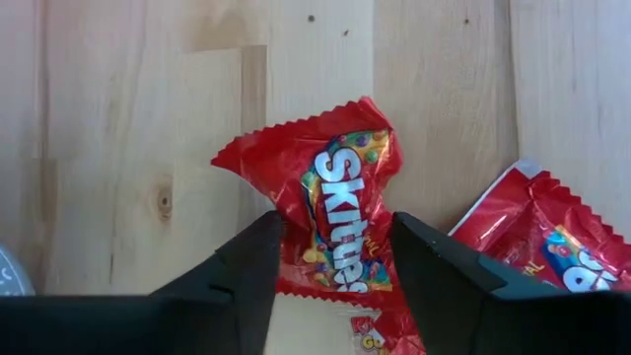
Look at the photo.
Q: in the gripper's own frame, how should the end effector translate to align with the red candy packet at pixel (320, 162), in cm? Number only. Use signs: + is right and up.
[-0.8, 2.4]
